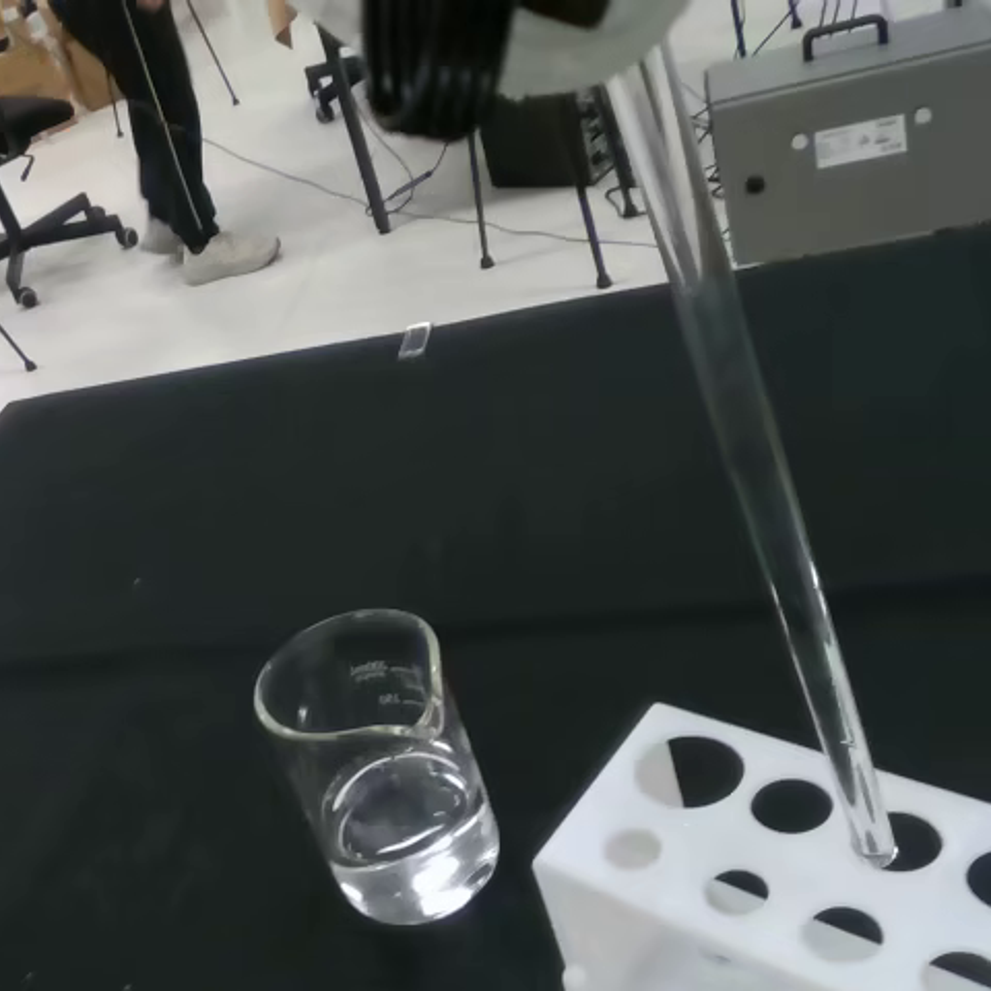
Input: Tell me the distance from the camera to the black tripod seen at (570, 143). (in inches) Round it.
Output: 115
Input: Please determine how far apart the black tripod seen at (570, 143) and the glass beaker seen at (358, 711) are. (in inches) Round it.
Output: 104
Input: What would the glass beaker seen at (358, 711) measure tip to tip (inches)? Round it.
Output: 4
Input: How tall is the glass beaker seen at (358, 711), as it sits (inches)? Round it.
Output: 4
